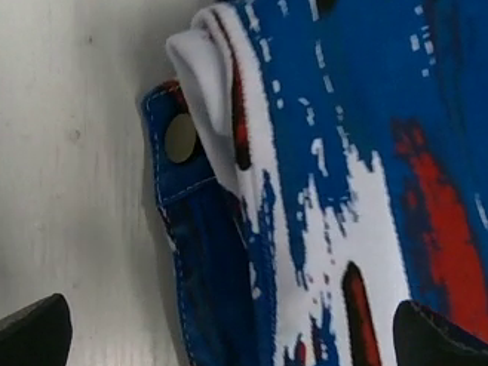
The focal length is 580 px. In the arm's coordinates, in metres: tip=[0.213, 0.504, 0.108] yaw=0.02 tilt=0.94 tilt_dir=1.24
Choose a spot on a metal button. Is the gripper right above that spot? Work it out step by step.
Metal button: pixel (183, 135)
Spot straight below the gripper: (147, 285)
Offset right in the picture ~ 0.010 m
Offset up in the picture ~ 0.057 m
Picture right, in the arm's axes = (cos(yaw), sin(yaw)) = (cos(0.02), sin(0.02)) = (1.000, 0.020)
Picture up, in the arm's axes = (-sin(yaw), cos(yaw)) = (-0.020, 1.000)
Move = offset right * picture right + offset up * picture up = 0.010 * (1.000, 0.020) + 0.057 * (-0.020, 1.000) = (0.009, 0.057) m
Goal = tip + move = (0.213, 0.504) + (0.009, 0.057) = (0.222, 0.561) m
Distance to move = sqrt(0.009**2 + 0.057**2) = 0.058 m
Lined up (within 0.02 m)? 0.058 >= 0.02, so no
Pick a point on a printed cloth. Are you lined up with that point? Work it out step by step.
Printed cloth: pixel (413, 132)
Spot straight below the gripper: (147, 285)
Offset right in the picture ~ 0.086 m
Offset up in the picture ~ 0.058 m
Picture right, in the arm's axes = (cos(yaw), sin(yaw)) = (cos(0.02), sin(0.02)) = (1.000, 0.020)
Picture up, in the arm's axes = (-sin(yaw), cos(yaw)) = (-0.020, 1.000)
Move = offset right * picture right + offset up * picture up = 0.086 * (1.000, 0.020) + 0.058 * (-0.020, 1.000) = (0.085, 0.060) m
Goal = tip + move = (0.213, 0.504) + (0.085, 0.060) = (0.298, 0.564) m
Distance to move = sqrt(0.085**2 + 0.060**2) = 0.104 m
Lined up (within 0.02 m)? 0.104 >= 0.02, so no
